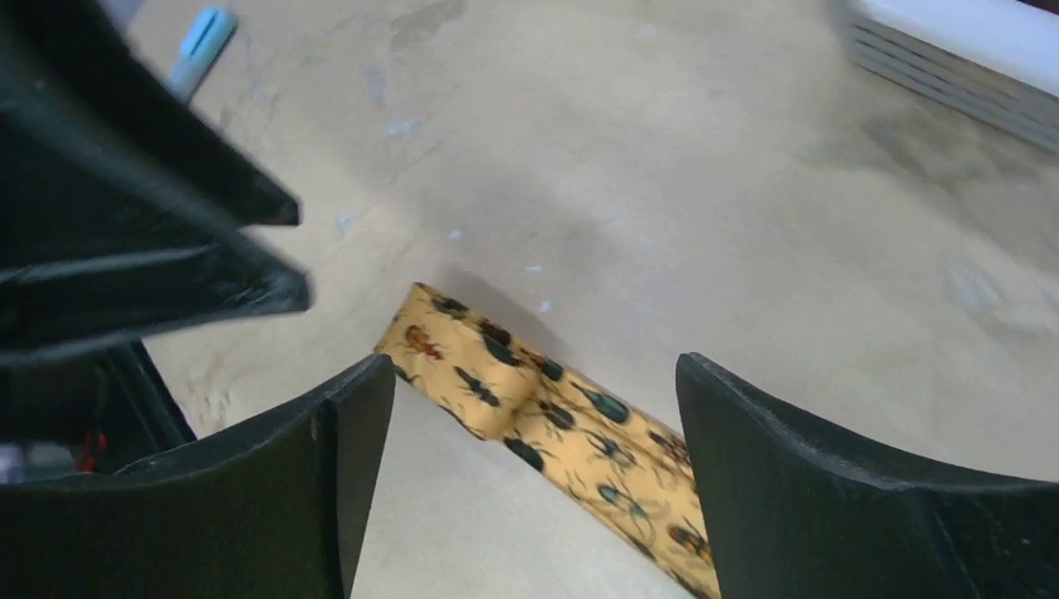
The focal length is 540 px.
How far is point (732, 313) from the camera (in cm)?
25.0
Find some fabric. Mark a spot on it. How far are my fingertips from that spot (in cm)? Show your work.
Where the fingertips would meet: at (533, 364), depth ≈ 15.0 cm
Fabric: at (608, 454), depth ≈ 25.0 cm
Forward = object depth - fingertip depth = 25.0 - 15.0 = 10.0 cm
Right of the fingertips ≈ 3.3 cm
Down from the fingertips ≈ 5.2 cm
Total distance = √(forward² + right² + down²) = √(10.0² + 3.3² + 5.2²) = 11.7 cm
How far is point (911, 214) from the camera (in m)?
0.230
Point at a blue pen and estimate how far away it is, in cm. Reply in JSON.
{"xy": [211, 31], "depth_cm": 40.8}
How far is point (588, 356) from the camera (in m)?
0.272
